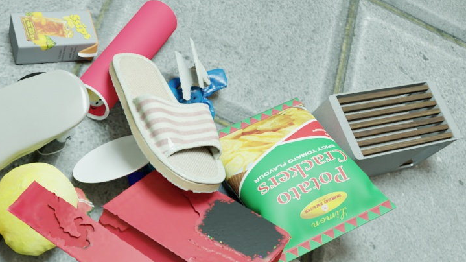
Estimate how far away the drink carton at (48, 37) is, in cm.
92.4
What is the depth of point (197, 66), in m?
0.895
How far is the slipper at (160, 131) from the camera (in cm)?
80.5
